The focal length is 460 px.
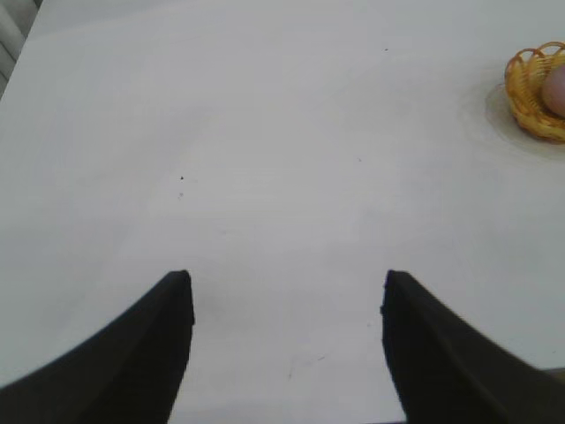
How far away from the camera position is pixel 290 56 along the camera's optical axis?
20.98 inches

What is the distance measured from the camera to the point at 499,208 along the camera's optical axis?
41.0cm

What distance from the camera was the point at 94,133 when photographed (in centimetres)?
46.3

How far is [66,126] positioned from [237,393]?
319 millimetres

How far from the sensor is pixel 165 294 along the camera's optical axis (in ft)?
0.338

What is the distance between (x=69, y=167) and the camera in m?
0.438

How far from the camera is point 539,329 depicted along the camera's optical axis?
1.131 feet

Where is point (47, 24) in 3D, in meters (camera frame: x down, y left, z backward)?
(-0.218, 0.298, -0.568)

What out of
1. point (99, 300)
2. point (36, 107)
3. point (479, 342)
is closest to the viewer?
point (479, 342)

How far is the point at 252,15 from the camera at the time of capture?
0.578 metres

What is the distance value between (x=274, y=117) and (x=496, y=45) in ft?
0.938

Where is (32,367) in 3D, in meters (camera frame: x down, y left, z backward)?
(0.121, 0.185, -0.332)

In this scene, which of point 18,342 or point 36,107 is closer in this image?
point 18,342

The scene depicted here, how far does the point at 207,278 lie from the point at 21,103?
296 millimetres

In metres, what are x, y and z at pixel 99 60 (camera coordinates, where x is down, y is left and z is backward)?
(-0.161, 0.218, -0.528)

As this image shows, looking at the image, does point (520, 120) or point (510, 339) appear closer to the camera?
point (510, 339)

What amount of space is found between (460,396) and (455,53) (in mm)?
531

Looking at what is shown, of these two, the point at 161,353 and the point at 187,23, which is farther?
the point at 187,23

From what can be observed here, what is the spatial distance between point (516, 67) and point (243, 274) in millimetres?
340

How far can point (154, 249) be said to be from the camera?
387 millimetres

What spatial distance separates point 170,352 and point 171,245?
0.970 ft

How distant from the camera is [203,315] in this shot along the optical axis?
354mm

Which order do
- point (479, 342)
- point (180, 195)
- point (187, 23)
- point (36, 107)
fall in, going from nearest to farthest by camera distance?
1. point (479, 342)
2. point (180, 195)
3. point (36, 107)
4. point (187, 23)
